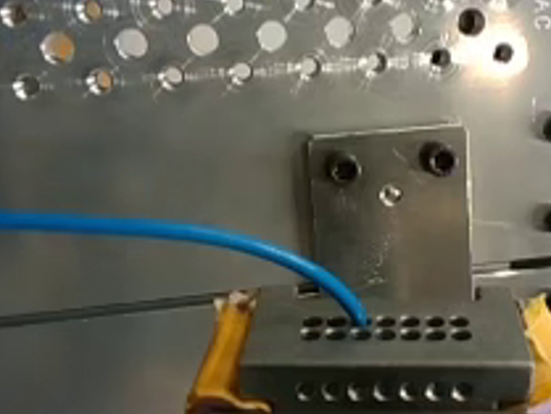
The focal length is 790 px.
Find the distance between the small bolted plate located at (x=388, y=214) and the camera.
24.5cm
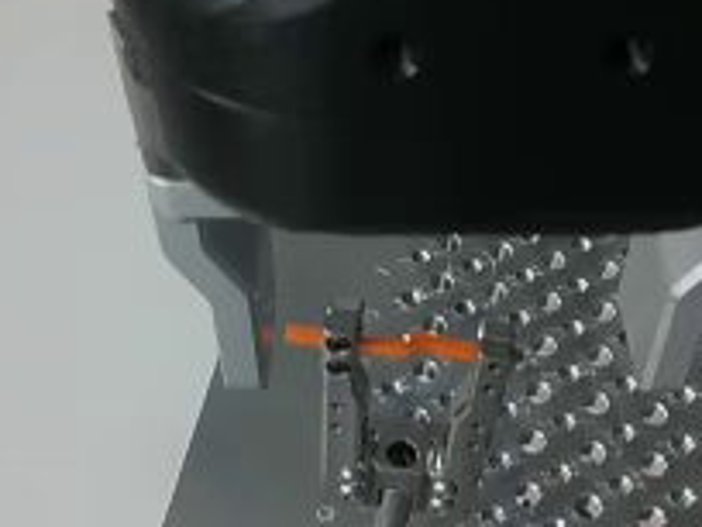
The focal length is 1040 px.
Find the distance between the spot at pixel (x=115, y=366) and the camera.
37.4cm
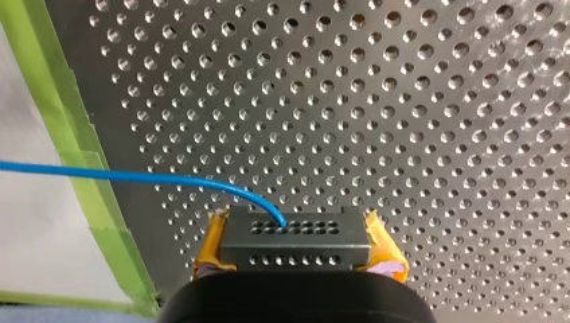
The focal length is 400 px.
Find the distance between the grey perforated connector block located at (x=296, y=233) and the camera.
11.8cm
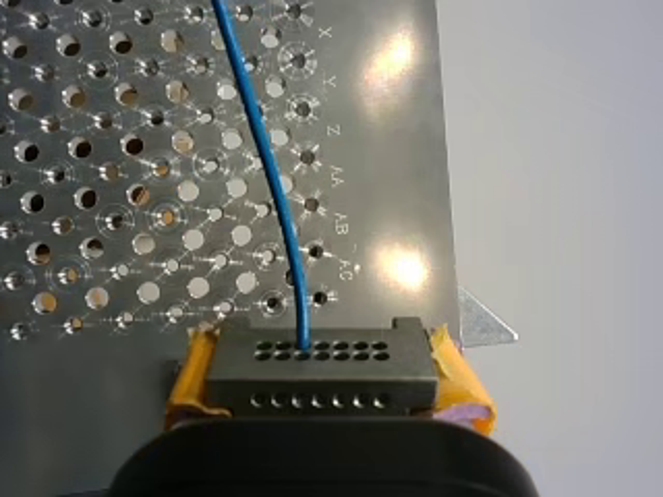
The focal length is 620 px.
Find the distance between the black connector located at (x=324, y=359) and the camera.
11.1cm
